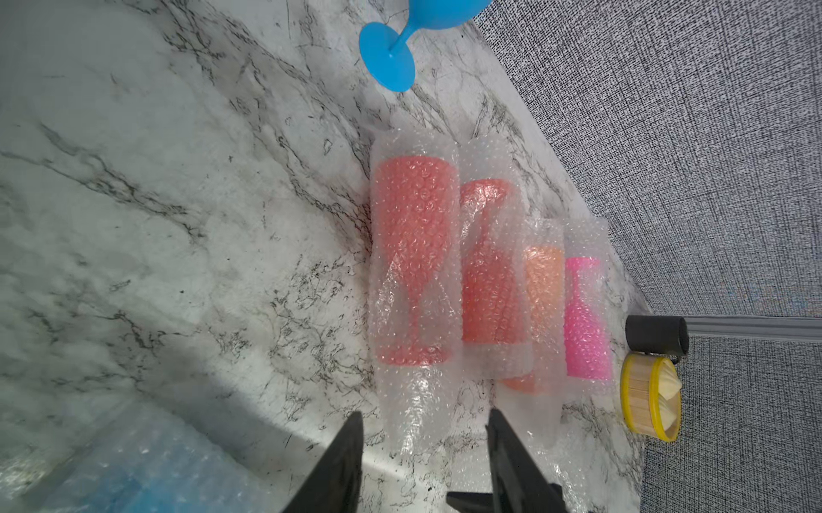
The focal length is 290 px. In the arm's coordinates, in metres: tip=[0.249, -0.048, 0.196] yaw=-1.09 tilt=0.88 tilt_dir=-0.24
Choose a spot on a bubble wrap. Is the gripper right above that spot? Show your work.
Bubble wrap: at (415, 312)
Where the gripper would land: (282, 354)
Offset right in the picture ≈ 0.086 m
Offset up in the picture ≈ 0.032 m
Picture right, in the arm's axes = (cos(yaw), sin(yaw)) = (cos(-1.09), sin(-1.09)) = (0.462, -0.887)
Picture up, in the arm's axes = (-sin(yaw), cos(yaw)) = (0.887, 0.462)
Move = offset right × picture right + offset up × picture up = 0.086 × (0.462, -0.887) + 0.032 × (0.887, 0.462) = (0.068, -0.061) m
New position = tip + move = (0.249, -0.048) + (0.068, -0.061) = (0.317, -0.109) m
Distance to move = √(0.068² + (-0.061)²) = 0.091 m
Lined up (within 0.02 m)? 0.091 ≥ 0.02, so no
